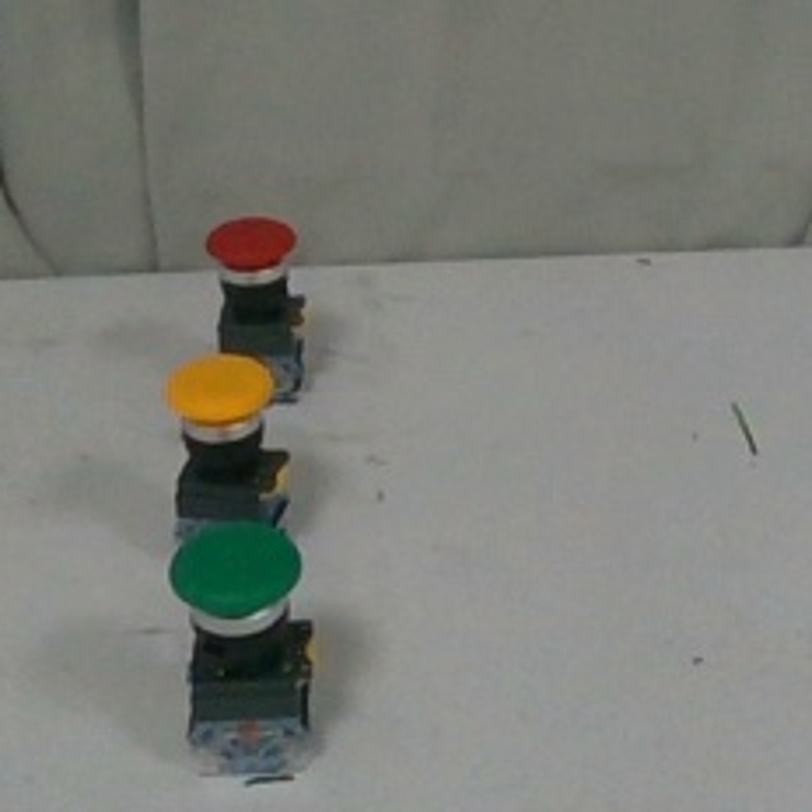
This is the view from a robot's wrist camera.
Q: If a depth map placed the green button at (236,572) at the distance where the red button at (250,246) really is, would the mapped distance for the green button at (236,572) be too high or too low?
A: too high
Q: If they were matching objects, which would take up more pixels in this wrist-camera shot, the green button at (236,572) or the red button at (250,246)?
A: the green button
